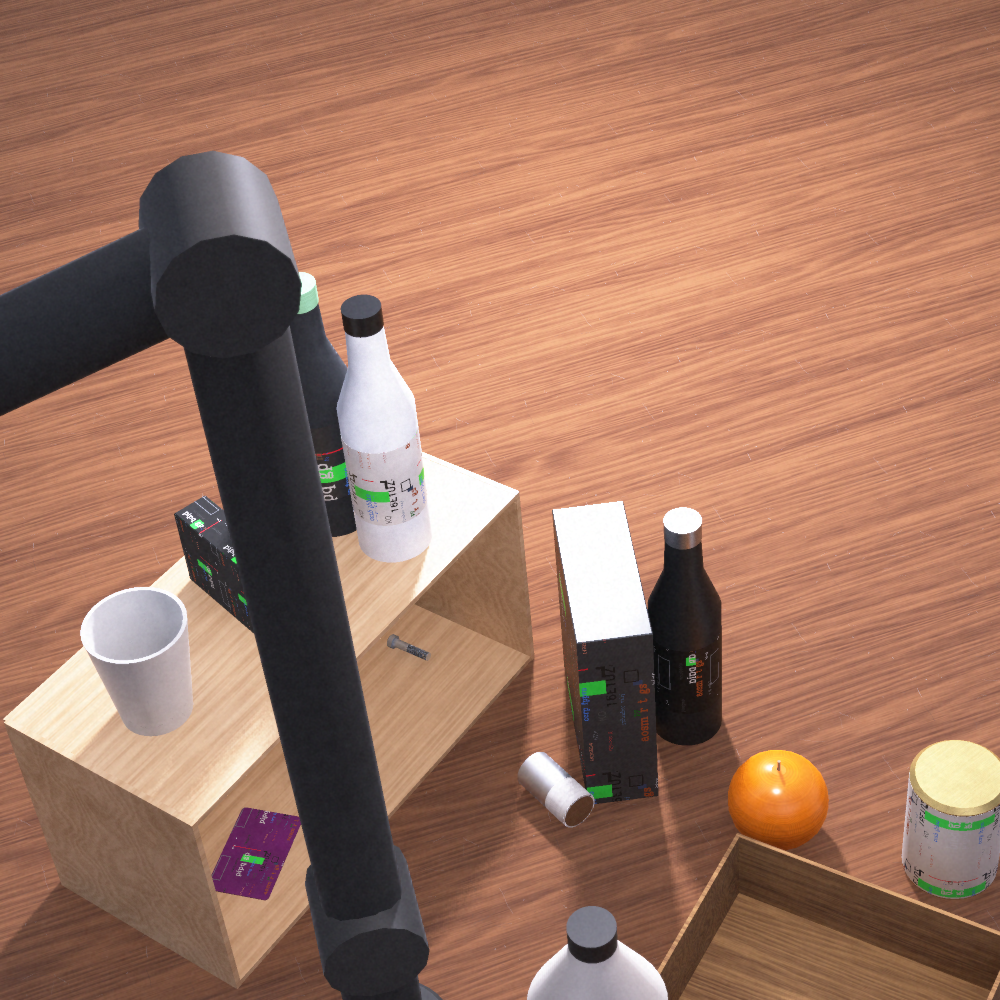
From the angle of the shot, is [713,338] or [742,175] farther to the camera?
[742,175]

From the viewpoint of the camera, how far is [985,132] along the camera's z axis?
2369 mm

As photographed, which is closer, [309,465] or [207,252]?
[207,252]

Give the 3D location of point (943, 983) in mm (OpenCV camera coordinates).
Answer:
(331, 361, 1511)

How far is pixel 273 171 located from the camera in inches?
95.37

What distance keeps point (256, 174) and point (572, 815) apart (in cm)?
76.4

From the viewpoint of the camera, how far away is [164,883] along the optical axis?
1517mm

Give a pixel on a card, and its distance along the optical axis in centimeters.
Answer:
(255, 853), 164.8 centimeters

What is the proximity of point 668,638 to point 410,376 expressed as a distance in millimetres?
586

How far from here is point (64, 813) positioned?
1.55 metres

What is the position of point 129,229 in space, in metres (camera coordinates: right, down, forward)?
(-0.431, -0.315, 2.353)

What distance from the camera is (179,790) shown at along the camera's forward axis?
1452mm

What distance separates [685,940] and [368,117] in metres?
1.32

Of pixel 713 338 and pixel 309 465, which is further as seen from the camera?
pixel 713 338

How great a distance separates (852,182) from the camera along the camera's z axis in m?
2.31

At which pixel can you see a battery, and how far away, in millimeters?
(555, 789), 1641 millimeters

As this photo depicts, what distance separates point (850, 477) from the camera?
76.40 inches

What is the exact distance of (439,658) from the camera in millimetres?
1796

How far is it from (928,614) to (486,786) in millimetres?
430
